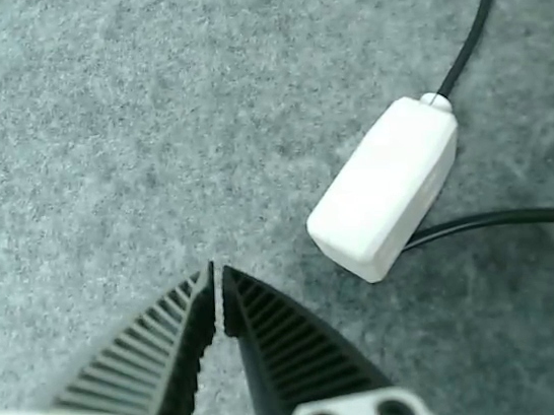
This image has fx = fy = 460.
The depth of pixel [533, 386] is 15.4cm.
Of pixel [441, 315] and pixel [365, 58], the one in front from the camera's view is pixel [441, 315].
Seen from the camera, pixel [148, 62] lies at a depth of 22.1cm.
